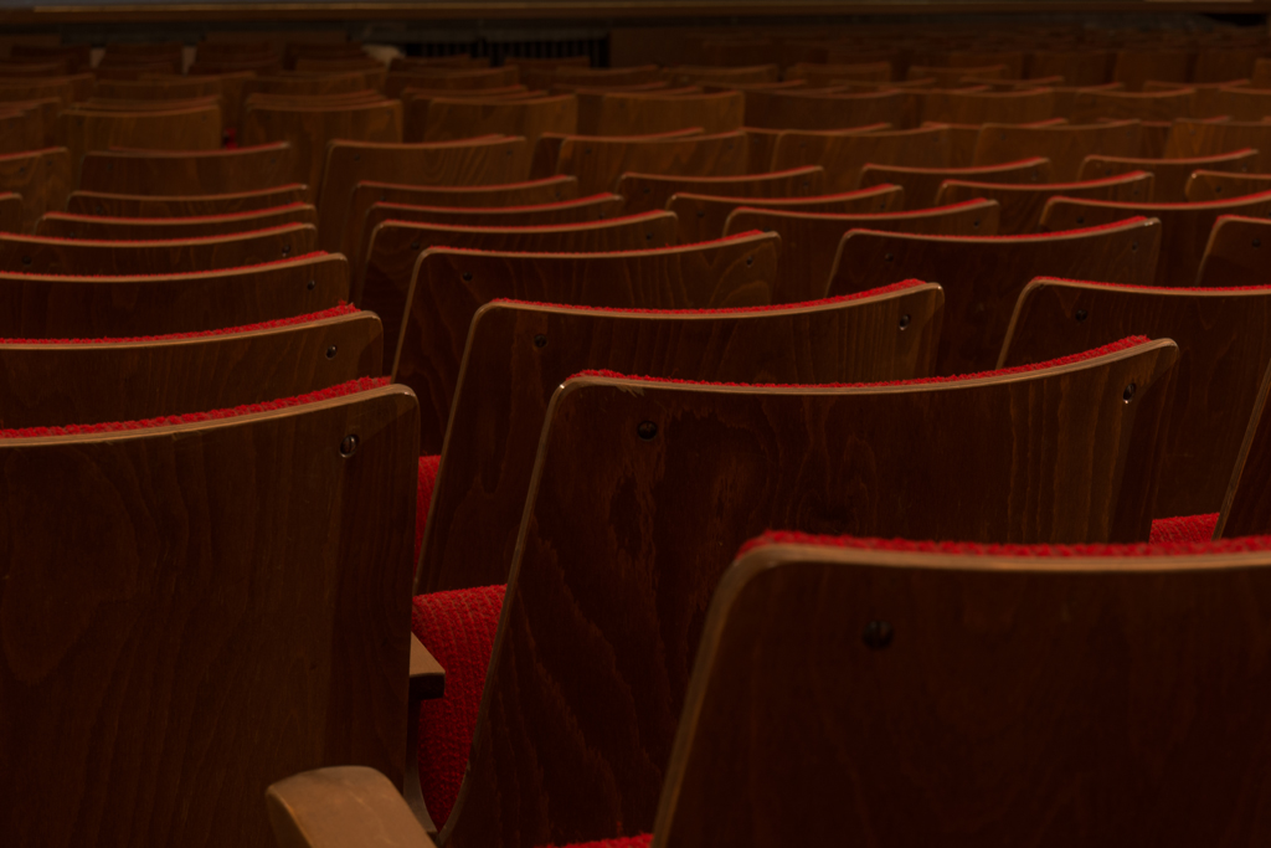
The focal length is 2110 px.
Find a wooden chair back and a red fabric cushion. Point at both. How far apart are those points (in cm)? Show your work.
Wooden chair back: at (993, 276), depth ≈ 285.6 cm
Red fabric cushion: at (464, 685), depth ≈ 199.4 cm
Offset in the image plane ≈ 78.6 cm
Depth offset = 285.6 - 199.4 = 86.2 cm
Distance = √(offset in the image plane² + depth offset²) = √(78.6² + 86.2²) = 116.7 cm
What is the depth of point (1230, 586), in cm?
129.8
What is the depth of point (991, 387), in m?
1.700
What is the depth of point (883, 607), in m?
1.286
